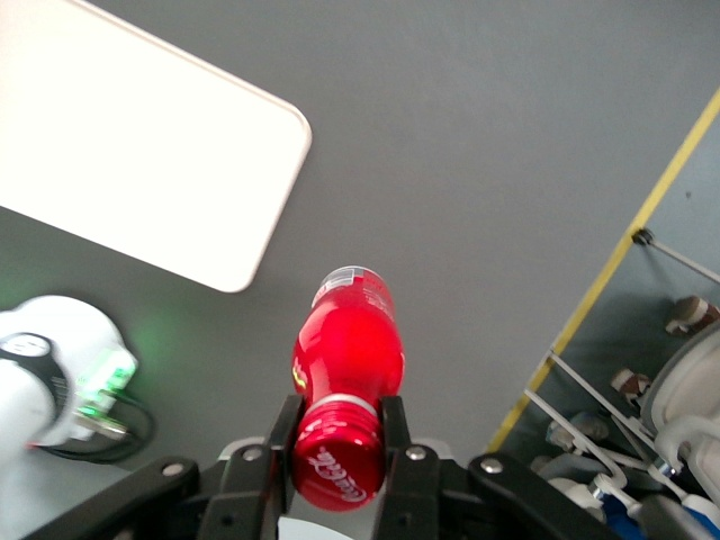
From the camera's point of view, is the point at x=297, y=37 more than 0.3 meters away?
[1] Yes
[2] No
[1]
From the camera's point of view, is the coke bottle at x=345, y=378 more than 0.3 meters away?
[1] No
[2] Yes
[1]
From the camera's point of view, is the point at x=327, y=341 more than 0.1 meters away?
[1] Yes
[2] No
[1]
From the camera's point of view, is the tray at x=136, y=145 more than 0.28 meters away?
[1] No
[2] Yes
[2]
From the camera's point of view, is the point at x=502, y=146 more than 0.4 meters away?
[1] No
[2] Yes
[2]
From the camera's point of view, is the point at x=322, y=495 more than 0.05 meters away?
[1] No
[2] Yes
[2]
Estimate depth: the point at x=42, y=59.
[1] 0.13 meters
[2] 0.25 meters
[3] 0.07 meters
[4] 0.49 meters
[4]
How far off is the point at x=326, y=343 from whoever took this picture?
[1] 0.11 meters
[2] 0.17 meters
[3] 0.05 meters
[4] 0.07 meters
[2]
